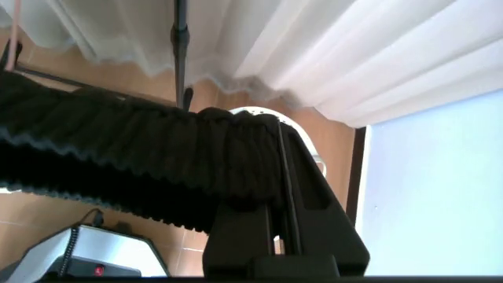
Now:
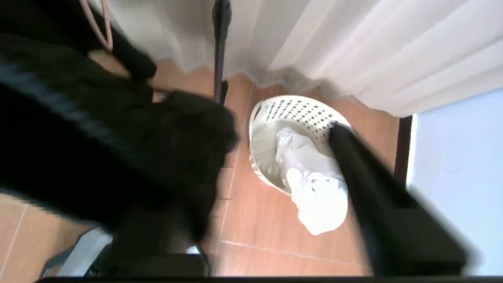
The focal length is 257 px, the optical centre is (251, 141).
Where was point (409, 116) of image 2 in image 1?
[364, 127]
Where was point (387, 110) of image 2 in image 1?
[344, 121]
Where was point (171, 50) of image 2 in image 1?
[135, 54]
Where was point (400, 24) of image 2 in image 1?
[352, 48]
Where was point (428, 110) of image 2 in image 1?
[380, 123]
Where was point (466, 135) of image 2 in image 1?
[410, 148]
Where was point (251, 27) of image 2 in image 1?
[216, 38]
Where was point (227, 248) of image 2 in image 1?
[189, 256]
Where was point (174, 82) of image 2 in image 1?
[136, 87]
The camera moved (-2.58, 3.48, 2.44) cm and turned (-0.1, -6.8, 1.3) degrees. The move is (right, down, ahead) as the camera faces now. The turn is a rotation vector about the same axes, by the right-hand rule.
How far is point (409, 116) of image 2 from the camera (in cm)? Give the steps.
Same point in image 1: (364, 127)
Lens distortion: small
Without the rotation = (364, 127) rotated by (0.1, 6.8, -1.3) degrees = (402, 123)
Shift in x = 402 - 409 = -7 px, too small to triangulate
Estimated depth ≈ 135.3 cm
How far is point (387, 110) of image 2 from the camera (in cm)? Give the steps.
Same point in image 1: (344, 121)
Lens distortion: small
Without the rotation = (344, 121) rotated by (0.1, 6.8, -1.3) degrees = (380, 117)
Shift in x = 380 - 387 = -7 px, too small to triangulate
Estimated depth ≈ 137.4 cm
